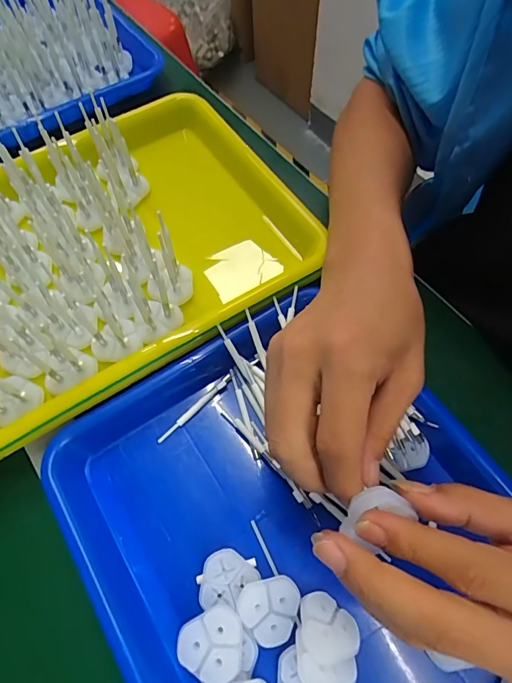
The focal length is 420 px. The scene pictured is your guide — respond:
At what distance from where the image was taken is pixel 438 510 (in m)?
0.189

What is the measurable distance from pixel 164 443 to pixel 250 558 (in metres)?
0.097

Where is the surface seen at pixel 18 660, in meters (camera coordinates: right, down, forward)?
(-0.333, 0.446, 0.589)

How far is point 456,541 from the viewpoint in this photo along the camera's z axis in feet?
0.542

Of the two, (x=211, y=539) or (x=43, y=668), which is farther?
(x=43, y=668)

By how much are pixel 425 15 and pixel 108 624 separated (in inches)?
17.36

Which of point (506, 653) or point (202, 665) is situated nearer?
point (506, 653)

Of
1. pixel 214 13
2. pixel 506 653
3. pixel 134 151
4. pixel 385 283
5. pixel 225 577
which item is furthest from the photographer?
pixel 214 13

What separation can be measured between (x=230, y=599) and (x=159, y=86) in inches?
19.61

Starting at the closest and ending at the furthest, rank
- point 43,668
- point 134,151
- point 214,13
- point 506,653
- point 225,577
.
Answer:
point 506,653 → point 225,577 → point 134,151 → point 43,668 → point 214,13

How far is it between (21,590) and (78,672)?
142 millimetres

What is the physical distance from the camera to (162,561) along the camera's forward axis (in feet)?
0.893

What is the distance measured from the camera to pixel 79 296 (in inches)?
13.43

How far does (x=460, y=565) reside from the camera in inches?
6.29

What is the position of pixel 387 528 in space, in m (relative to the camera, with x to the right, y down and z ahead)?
(0.054, 0.077, 0.174)

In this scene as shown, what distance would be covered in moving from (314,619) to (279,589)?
0.025 meters

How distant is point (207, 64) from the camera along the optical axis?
1467 mm

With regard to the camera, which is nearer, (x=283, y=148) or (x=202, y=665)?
(x=202, y=665)

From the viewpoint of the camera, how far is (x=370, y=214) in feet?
0.868

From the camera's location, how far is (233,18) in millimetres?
1382

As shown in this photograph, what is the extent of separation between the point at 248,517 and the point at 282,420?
5.02 inches

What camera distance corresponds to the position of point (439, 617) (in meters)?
0.152

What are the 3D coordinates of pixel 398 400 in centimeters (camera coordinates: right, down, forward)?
(6.9, 2.9, 20.3)
